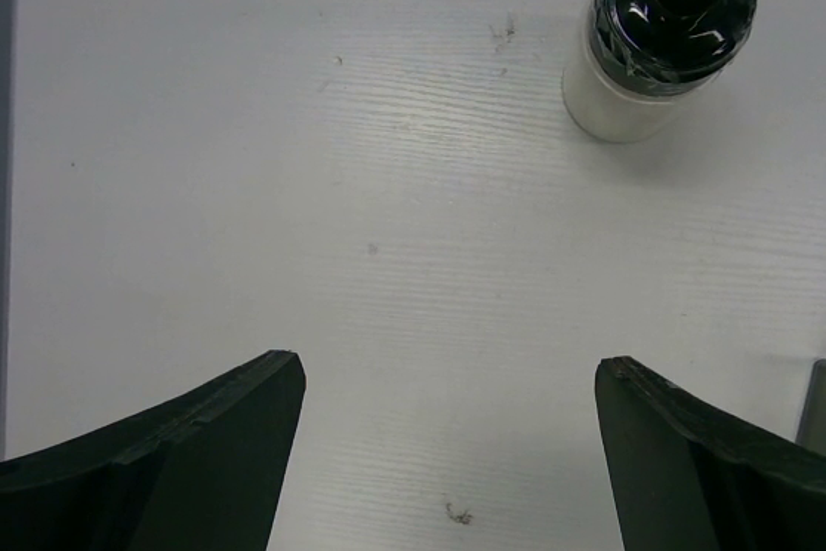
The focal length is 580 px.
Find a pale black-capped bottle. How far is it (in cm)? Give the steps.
Pixel: (669, 17)
Edge pixels: (591, 6), (731, 57)
Size in pixels = sqrt((731 - 591)^2 + (57 - 6)^2) = 149 px
True size ≈ 5.4 cm
Distance from the camera = focal length * true size / size in pixels = 580 * 5.4 / 149 = 21.0 cm
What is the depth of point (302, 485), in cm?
33.7
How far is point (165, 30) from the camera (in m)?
0.33
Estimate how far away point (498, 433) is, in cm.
32.7
